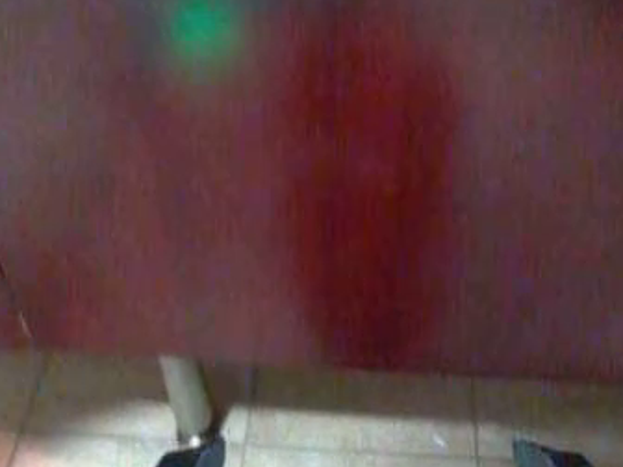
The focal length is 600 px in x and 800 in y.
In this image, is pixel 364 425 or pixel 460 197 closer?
pixel 460 197

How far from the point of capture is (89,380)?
852mm

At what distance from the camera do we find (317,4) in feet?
1.310

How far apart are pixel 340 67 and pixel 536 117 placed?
0.145 metres

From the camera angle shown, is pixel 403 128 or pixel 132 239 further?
pixel 132 239

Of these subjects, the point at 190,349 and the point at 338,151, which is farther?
the point at 190,349

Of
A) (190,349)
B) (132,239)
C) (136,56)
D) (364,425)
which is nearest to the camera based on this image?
(136,56)

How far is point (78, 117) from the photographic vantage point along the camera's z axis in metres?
0.468

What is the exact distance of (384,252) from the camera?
51.6 cm

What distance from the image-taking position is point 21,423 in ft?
2.684

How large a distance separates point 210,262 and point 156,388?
35.2cm

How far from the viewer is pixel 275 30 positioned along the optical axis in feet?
1.353

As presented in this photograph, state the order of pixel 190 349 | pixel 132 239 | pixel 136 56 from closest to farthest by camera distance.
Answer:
pixel 136 56, pixel 132 239, pixel 190 349

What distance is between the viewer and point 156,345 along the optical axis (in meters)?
0.615

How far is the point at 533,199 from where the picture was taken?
0.470 m

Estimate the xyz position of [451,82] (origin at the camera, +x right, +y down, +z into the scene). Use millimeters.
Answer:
(98, -79, 422)

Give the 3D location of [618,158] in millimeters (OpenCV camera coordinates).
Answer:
(230, -42, 442)

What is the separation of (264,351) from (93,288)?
0.168 m

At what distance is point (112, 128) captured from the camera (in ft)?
1.546

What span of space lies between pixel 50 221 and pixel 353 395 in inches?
17.26

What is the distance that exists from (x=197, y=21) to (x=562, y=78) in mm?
252

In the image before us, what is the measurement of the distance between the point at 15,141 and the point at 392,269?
0.316 m

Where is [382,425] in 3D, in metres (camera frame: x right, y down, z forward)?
(0.095, 0.191, 0.789)
